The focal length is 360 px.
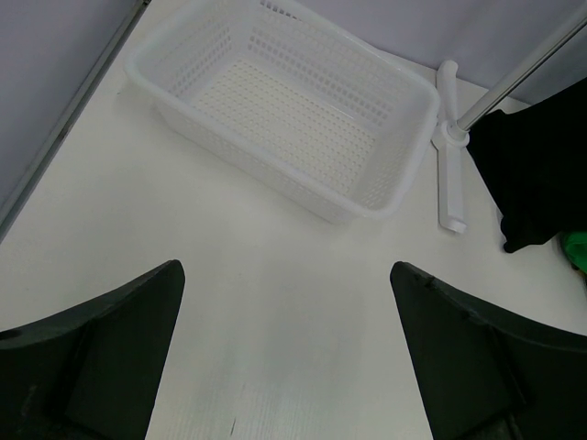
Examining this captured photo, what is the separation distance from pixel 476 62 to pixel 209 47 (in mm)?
502

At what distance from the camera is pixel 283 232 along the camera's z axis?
18.09 inches

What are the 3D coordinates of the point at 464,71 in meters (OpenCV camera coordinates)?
(0.333, -0.299, 0.696)

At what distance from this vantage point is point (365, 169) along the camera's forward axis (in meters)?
0.535

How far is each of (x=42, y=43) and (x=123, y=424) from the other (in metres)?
0.492

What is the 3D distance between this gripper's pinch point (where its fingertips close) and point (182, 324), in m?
0.275

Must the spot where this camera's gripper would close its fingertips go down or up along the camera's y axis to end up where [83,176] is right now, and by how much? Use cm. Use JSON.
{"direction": "up", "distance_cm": 7.5}

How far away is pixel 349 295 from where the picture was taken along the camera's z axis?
445 millimetres

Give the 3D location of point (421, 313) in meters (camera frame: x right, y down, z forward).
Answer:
(0.042, 0.030, 0.117)

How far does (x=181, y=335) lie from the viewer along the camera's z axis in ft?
1.235

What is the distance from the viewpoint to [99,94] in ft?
1.571

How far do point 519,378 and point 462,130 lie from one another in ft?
1.914

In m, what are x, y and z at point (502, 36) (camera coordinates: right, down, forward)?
(0.366, -0.330, 0.624)

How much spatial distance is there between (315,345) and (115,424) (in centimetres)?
33.6

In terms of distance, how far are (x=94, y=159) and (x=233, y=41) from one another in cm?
27.6

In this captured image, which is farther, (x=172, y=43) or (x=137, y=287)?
(x=172, y=43)

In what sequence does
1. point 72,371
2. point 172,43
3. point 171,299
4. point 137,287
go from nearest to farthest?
point 72,371
point 137,287
point 171,299
point 172,43

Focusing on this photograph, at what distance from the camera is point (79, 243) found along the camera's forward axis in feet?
1.279

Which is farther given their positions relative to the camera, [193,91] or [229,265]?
[193,91]

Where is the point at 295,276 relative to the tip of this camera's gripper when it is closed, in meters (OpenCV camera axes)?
(0.003, 0.046, 0.289)

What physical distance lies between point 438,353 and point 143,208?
15.55 inches

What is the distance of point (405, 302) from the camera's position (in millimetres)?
134

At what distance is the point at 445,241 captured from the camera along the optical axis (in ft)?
1.708

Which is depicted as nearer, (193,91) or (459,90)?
(193,91)

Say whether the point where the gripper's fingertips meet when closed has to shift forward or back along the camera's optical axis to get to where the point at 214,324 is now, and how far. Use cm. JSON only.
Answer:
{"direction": "forward", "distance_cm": 24.1}

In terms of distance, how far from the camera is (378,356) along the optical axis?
1.381ft

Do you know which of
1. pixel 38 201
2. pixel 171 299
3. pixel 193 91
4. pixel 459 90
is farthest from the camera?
pixel 459 90
